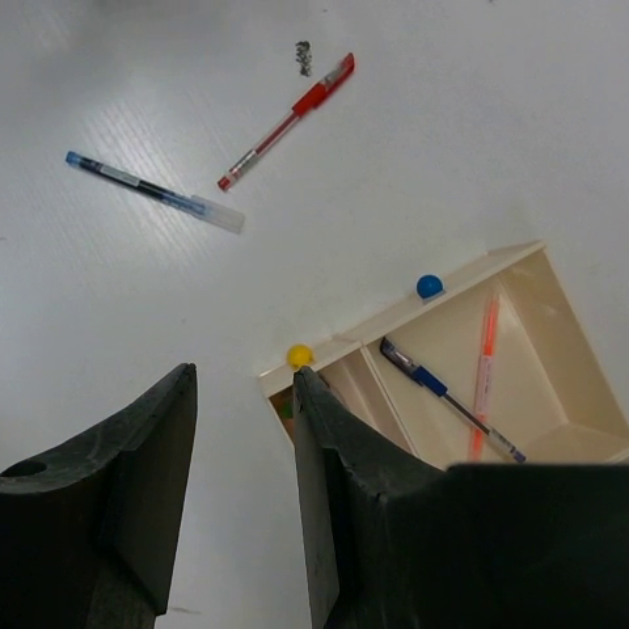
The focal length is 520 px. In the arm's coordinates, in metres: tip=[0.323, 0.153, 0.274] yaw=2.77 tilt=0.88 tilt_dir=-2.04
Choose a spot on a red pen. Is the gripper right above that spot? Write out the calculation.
Red pen: pixel (320, 92)
Spot straight below the gripper: (217, 336)
Offset right in the image ≈ 0.079 m
Offset up in the image ≈ 0.193 m
Image right, in the arm's axes = (cos(yaw), sin(yaw)) = (cos(2.77), sin(2.77)) = (-0.932, 0.363)
Image up, in the arm's axes = (-sin(yaw), cos(yaw)) = (-0.363, -0.932)
Move = offset right · image right + offset up · image up = 0.079 · (-0.932, 0.363) + 0.193 · (-0.363, -0.932) = (-0.144, -0.151) m
New position = tip + move = (0.323, 0.153) + (-0.144, -0.151) = (0.179, 0.002) m
Distance to move = √((-0.144)² + (-0.151)²) = 0.209 m
Lined up (within 0.02 m)? 0.209 ≥ 0.02, so no
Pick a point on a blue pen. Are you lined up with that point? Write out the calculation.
Blue pen: pixel (206, 210)
Spot straight below the gripper: (217, 336)
Offset right in the image ≈ -0.009 m
Offset up in the image ≈ 0.098 m
Image right, in the arm's axes = (cos(yaw), sin(yaw)) = (cos(2.77), sin(2.77)) = (-0.932, 0.363)
Image up, in the arm's axes = (-sin(yaw), cos(yaw)) = (-0.363, -0.932)
Move = offset right · image right + offset up · image up = -0.009 · (-0.932, 0.363) + 0.098 · (-0.363, -0.932) = (-0.027, -0.095) m
New position = tip + move = (0.323, 0.153) + (-0.027, -0.095) = (0.296, 0.058) m
Distance to move = √((-0.027)² + (-0.095)²) = 0.099 m
Lined up (within 0.02 m)? 0.099 ≥ 0.02, so no
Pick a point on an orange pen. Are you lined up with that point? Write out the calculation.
Orange pen: pixel (492, 315)
Spot straight below the gripper: (217, 336)
Offset right in the image ≈ 0.226 m
Offset up in the image ≈ 0.018 m
Image right, in the arm's axes = (cos(yaw), sin(yaw)) = (cos(2.77), sin(2.77)) = (-0.932, 0.363)
Image up, in the arm's axes = (-sin(yaw), cos(yaw)) = (-0.363, -0.932)
Move = offset right · image right + offset up · image up = 0.226 · (-0.932, 0.363) + 0.018 · (-0.363, -0.932) = (-0.217, 0.065) m
New position = tip + move = (0.323, 0.153) + (-0.217, 0.065) = (0.106, 0.218) m
Distance to move = √((-0.217)² + 0.065²) = 0.227 m
Lined up (within 0.02 m)? 0.227 ≥ 0.02, so no
